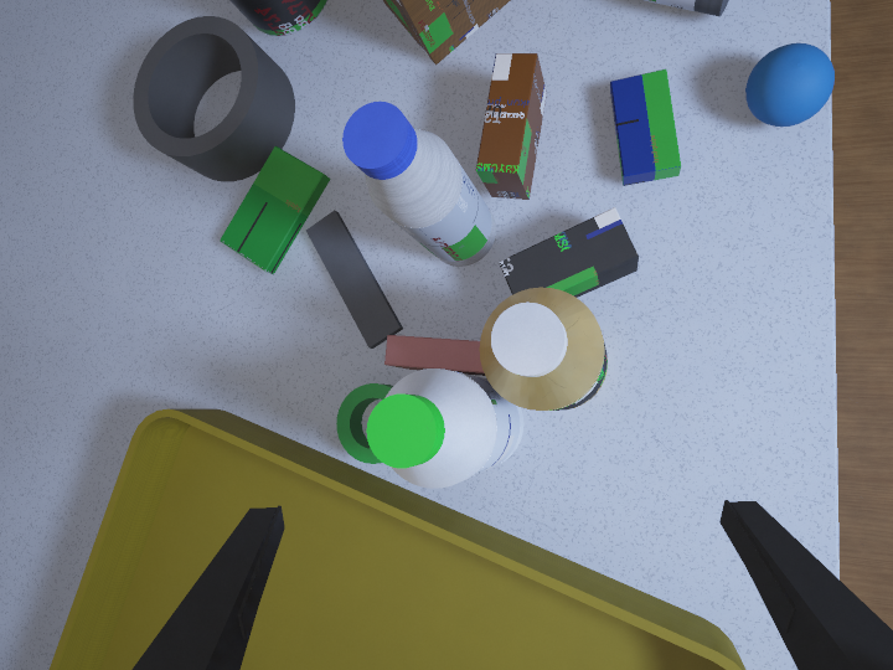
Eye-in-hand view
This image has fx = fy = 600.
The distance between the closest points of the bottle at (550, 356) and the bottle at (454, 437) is 0.5 cm.
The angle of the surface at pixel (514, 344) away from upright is 90 degrees.
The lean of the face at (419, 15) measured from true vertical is 0 degrees.
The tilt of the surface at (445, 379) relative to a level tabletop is 63 degrees.
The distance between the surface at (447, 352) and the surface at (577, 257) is 9.1 cm.
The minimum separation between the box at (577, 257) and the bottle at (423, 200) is 2.1 cm.
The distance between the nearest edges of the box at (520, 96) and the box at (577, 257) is 4.0 cm.
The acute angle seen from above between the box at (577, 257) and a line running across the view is 22 degrees.
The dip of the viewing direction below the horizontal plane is 73 degrees.
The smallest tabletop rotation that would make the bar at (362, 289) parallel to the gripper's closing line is 60 degrees.
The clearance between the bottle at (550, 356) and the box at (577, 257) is 0.3 cm.
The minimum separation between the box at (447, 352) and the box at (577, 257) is 2.4 cm.
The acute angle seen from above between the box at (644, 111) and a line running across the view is 85 degrees.
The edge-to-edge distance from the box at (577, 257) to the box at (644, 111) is 2.5 cm.
